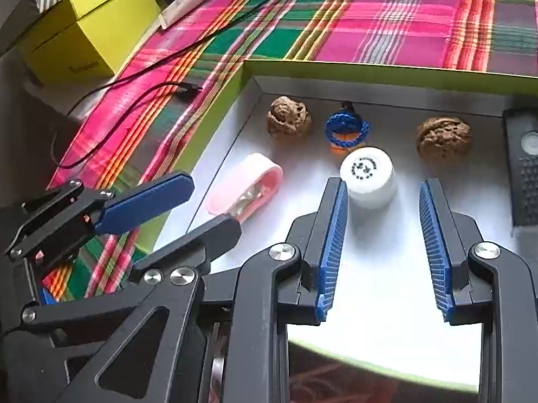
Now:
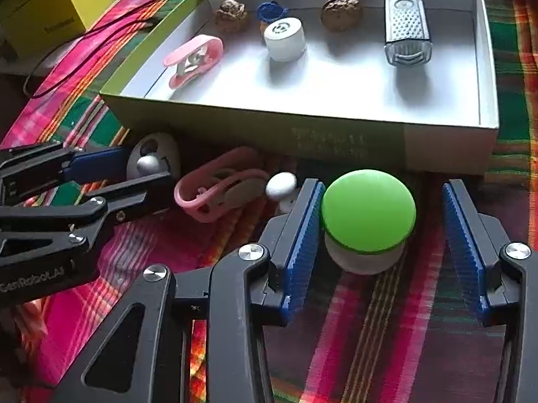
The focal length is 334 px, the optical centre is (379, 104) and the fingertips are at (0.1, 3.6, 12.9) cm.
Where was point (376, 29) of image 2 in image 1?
[491, 158]
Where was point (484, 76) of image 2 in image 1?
out of view
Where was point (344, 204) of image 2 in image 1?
out of view
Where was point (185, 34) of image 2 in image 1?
[231, 132]
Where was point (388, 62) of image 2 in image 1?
[510, 233]
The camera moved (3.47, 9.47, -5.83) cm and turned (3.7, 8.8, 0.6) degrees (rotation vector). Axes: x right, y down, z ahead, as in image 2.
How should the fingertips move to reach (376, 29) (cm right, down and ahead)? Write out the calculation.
Same point in image 1: (491, 158)
Lens distortion: small
With the camera's turn undone = (491, 158) rotated by (-3.7, -8.8, -0.6) degrees = (438, 177)
Shift in y = 177 - 29 = 148 px
Pixels from centre = 177 - 104 = 73 px
Depth = (focal length × move down - pixels from centre × move ahead) / shift = (334 × 9.47 - 73 × (-5.83)) / 148 = (3162.98 - (-425.59)) / 148 = 3588.57 / 148 = 24.2 cm
Right of the camera = (x - centre x) × depth / focal length = (376 - 379) × 24.2 / 334 = -0.2 cm
Down from the camera = (y - centre y) × depth / focal length = (29 - 104) × 24.2 / 334 = -5.4 cm
Offset = (right, down, depth) - fingertips = (-0.2, -5.4, 24.2) - (0.1, 3.6, 12.9) = (-0.3, -9.0, 11.3) cm
Between the fingers? no
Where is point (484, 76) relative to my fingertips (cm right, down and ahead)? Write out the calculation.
Same point in image 1: out of view, so can't triangulate
Estimated depth ≈ 16.8 cm
Right of the camera ≈ 5.5 cm
Down from the camera ≈ -1.5 cm
Offset = (right, down, depth) - fingertips = (5.5, -1.5, 16.8) - (0.1, 3.6, 12.9) = (5.4, -5.1, 3.9) cm
Between the fingers? no
